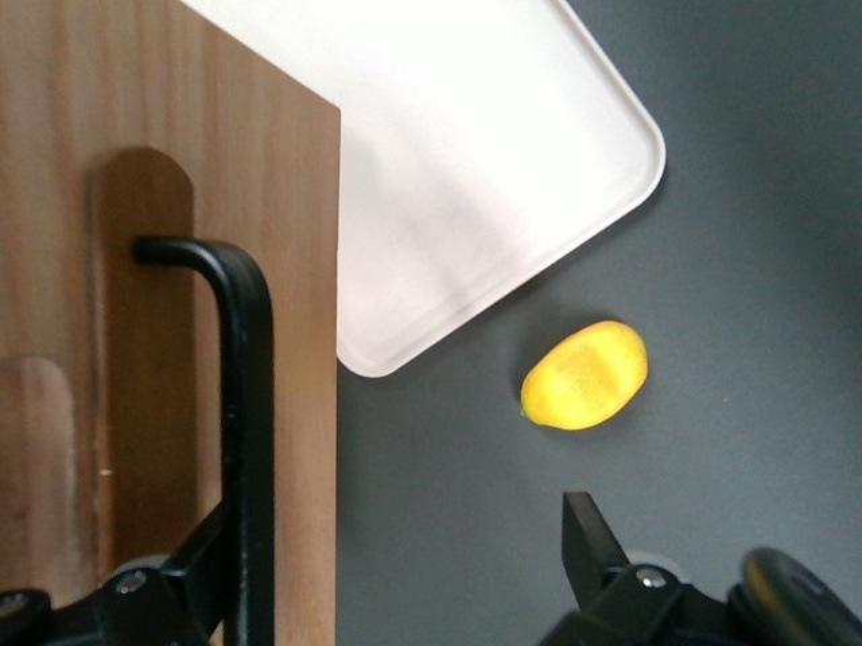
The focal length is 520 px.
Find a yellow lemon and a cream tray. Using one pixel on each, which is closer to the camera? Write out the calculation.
Yellow lemon: at (585, 374), depth ≈ 31.3 cm
Cream tray: at (457, 175), depth ≈ 36.5 cm
Depths: 31.3 < 36.5
Closer to the camera: yellow lemon
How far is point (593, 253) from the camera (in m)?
0.343
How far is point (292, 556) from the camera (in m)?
0.184
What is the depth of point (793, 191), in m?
0.305
